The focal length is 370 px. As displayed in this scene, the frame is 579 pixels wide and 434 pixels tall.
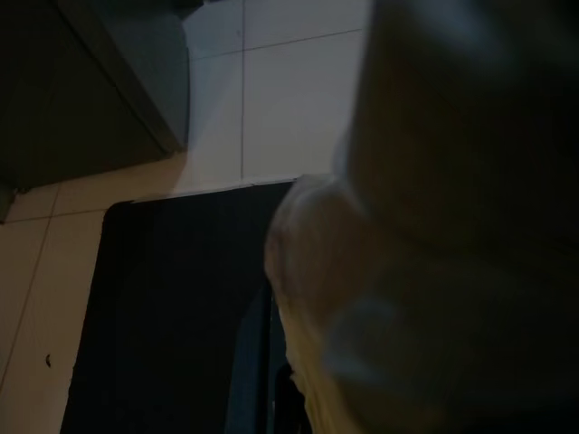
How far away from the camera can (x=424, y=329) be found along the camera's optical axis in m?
0.07

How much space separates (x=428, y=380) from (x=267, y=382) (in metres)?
0.03

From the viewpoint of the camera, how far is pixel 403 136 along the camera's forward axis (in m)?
0.09

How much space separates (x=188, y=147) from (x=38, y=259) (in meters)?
0.46

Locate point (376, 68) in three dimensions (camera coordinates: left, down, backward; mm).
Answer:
(-23, -40, -98)

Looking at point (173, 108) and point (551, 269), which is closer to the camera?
point (551, 269)

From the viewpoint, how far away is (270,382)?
0.207ft

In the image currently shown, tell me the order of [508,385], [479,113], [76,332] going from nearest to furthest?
[508,385], [479,113], [76,332]

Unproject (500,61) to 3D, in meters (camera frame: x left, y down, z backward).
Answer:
(-0.047, -0.035, -0.081)

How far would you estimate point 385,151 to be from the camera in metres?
0.09

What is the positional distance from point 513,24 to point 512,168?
3.4 centimetres

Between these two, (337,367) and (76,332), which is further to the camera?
(76,332)

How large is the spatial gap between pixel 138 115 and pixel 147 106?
0.108 feet

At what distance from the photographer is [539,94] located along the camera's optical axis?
0.08 m

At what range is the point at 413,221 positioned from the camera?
8.3cm

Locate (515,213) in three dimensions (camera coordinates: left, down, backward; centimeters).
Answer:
(-4.8, 0.0, -7.8)

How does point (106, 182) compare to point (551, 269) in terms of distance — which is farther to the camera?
point (106, 182)

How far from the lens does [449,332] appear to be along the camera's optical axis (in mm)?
66

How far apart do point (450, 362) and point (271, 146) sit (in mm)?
912

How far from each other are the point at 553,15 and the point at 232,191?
2.769 ft

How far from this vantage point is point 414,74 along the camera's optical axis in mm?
89

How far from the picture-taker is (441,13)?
87 millimetres

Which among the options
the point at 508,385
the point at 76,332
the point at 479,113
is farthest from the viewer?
the point at 76,332
